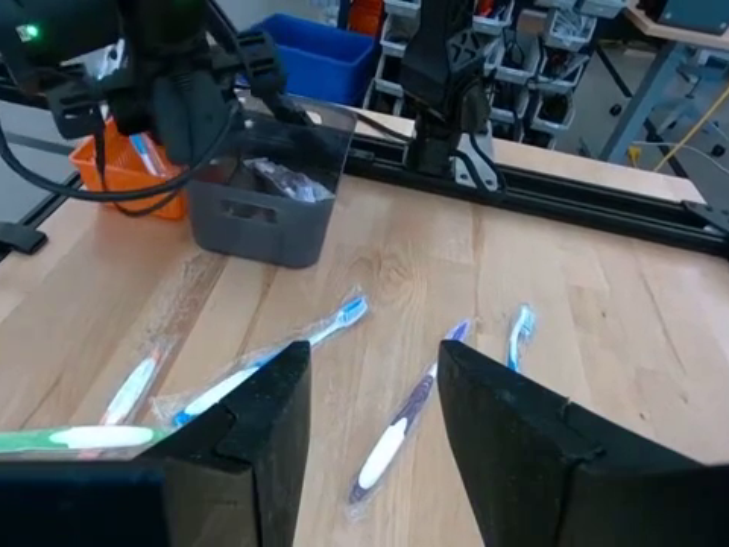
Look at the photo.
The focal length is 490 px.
which is deeper the spot at pixel (419,259) or the grey bin near (263,205) Answer: spot at pixel (419,259)
I'm trying to figure out if the spot at pixel (506,411) or the spot at pixel (723,363) is closer to the camera. Which? Answer: spot at pixel (506,411)
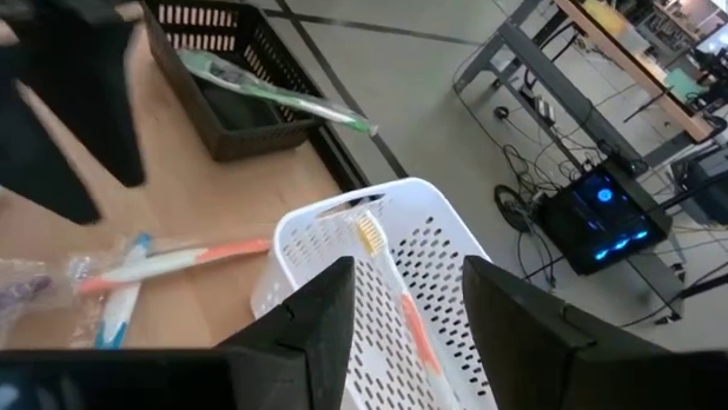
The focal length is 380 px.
which is deeper the spot at pixel (396,222) or the spot at pixel (368,215) Answer: spot at pixel (396,222)
I'm trying to figure out if the spot at pixel (588,132) or the basket near (381,285) is closer to the camera. Which? Answer: basket near (381,285)
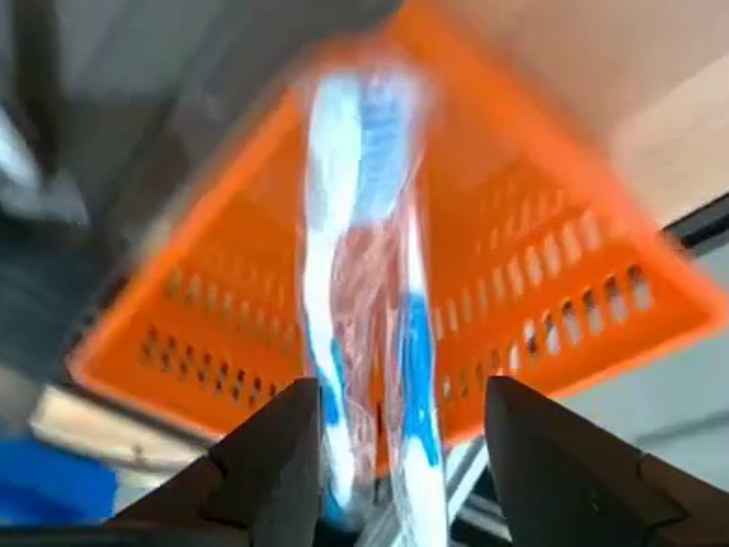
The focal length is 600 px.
which is deeper the orange basket near (560,270) or the spot at pixel (694,508) Answer: orange basket near (560,270)
I'm trying to figure out if the spot at pixel (653,250) or the spot at pixel (147,17) is closer to the camera. Which? Answer: spot at pixel (653,250)
